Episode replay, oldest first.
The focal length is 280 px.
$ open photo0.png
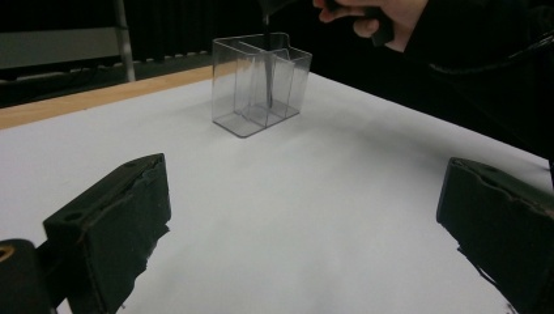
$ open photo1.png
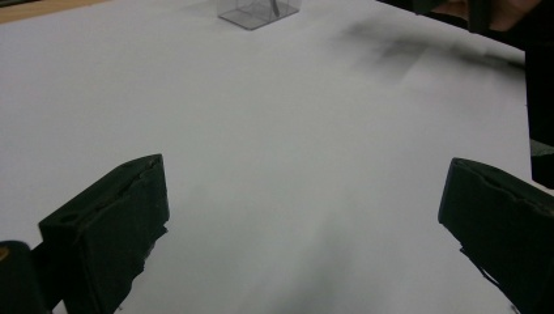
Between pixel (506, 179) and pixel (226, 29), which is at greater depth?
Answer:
Pixel (226, 29).
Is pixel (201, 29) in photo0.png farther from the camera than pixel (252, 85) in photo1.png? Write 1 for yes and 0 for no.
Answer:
1
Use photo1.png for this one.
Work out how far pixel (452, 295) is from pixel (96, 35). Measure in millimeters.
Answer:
Around 387 millimeters.
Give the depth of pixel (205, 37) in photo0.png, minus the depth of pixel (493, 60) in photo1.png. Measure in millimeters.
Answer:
2124 millimeters.
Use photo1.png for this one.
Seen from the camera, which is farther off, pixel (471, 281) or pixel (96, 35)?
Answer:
Pixel (96, 35).
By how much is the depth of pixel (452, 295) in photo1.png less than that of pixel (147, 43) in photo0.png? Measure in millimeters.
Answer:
2036 millimeters.
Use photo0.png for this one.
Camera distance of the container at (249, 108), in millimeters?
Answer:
Around 330 millimeters.
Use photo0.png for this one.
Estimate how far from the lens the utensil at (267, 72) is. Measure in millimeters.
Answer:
Around 320 millimeters.
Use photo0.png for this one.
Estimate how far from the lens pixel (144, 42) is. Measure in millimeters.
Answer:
Around 2165 millimeters.
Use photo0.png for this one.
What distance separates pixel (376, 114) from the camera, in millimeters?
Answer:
Around 466 millimeters.
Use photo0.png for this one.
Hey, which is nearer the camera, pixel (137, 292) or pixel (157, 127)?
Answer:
Pixel (137, 292).
